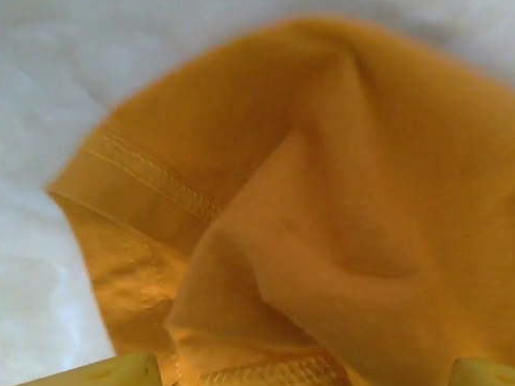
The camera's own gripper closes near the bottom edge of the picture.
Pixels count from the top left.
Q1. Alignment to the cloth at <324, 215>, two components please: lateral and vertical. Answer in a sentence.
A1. The gripper is lined up with the cloth at <324, 215> once it moves 0.5 centimeters right and 2.1 centimeters up.

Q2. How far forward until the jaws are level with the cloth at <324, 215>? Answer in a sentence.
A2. Along the tool axis, the cloth at <324, 215> sits beyond the tool tip by 4.1 centimeters.

